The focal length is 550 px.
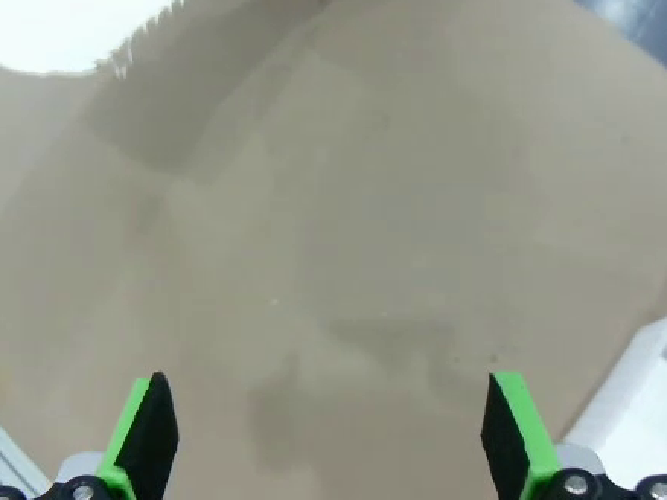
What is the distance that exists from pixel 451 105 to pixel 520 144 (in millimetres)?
61

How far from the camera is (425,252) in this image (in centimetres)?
39.3

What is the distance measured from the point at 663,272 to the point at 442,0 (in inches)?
11.35

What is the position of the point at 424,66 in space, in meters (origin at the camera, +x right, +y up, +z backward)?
(0.072, 0.146, -0.422)

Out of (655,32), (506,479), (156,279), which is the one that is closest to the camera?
(506,479)

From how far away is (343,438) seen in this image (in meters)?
0.37

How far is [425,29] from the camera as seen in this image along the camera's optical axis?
42.8cm

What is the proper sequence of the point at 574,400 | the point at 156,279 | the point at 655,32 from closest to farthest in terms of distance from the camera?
the point at 574,400 < the point at 156,279 < the point at 655,32

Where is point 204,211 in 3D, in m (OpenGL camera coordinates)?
(-0.097, 0.029, -0.408)

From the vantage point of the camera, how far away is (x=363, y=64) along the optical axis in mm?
425

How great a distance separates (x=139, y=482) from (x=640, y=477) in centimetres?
38.1

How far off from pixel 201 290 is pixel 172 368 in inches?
2.41

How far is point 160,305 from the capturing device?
396 millimetres

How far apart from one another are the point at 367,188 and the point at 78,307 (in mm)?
242

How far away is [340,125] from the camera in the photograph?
16.35 inches

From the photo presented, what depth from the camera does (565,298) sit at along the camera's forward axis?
38.1 centimetres

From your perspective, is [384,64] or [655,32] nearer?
[384,64]

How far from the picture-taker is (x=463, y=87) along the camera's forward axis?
0.42m

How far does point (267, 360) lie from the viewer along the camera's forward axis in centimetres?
38.5

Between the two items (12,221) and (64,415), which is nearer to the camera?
(64,415)

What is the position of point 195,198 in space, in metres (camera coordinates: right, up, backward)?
(-0.105, 0.038, -0.411)

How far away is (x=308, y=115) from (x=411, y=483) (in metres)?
0.28
